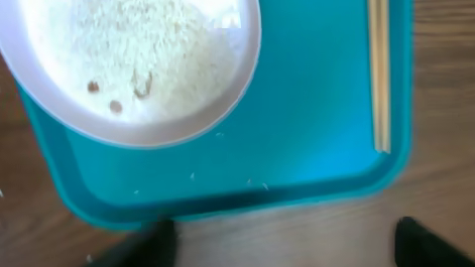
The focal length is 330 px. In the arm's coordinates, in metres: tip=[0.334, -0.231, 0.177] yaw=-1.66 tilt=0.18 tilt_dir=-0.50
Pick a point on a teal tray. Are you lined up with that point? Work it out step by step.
Teal tray: at (291, 143)
Going straight down, the gripper lands at: (270, 90)
Offset right in the image ≈ 0.018 m
Offset up in the image ≈ -0.049 m
Image right, in the arm's axes = (cos(yaw), sin(yaw)) = (cos(-1.66), sin(-1.66)) = (-0.089, -0.996)
Image up, in the arm's axes = (-sin(yaw), cos(yaw)) = (0.996, -0.089)
Move = offset right * image right + offset up * image up = 0.018 * (-0.089, -0.996) + (-0.049) * (0.996, -0.089) = (-0.050, -0.014) m
Target = tip + move = (0.334, -0.231) + (-0.050, -0.014) = (0.284, -0.245) m
Distance to move = sqrt((-0.050)^2 + (-0.014)^2) = 0.052 m
Lined up (within 0.02 m)? 0.052 >= 0.02, so no
